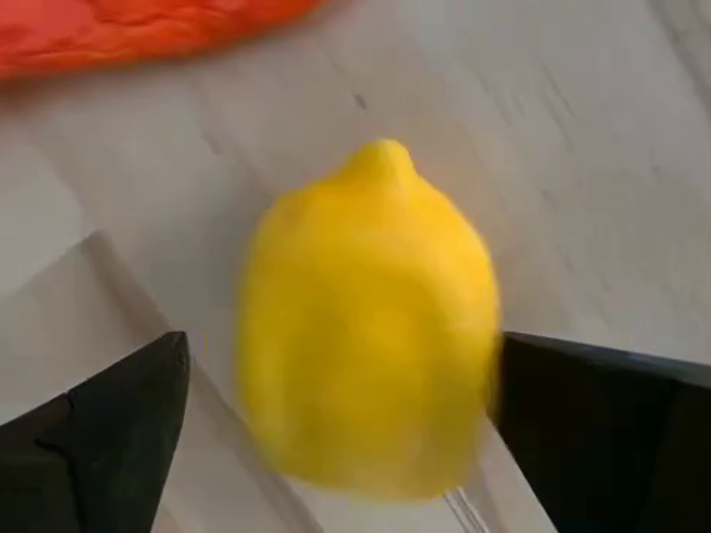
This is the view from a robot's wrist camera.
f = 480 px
The lemon at (368,320): how do the jaws need to move on all three axes to get there in centimetres?

About 0.5 cm to the right, 1.3 cm up and 1.2 cm back.

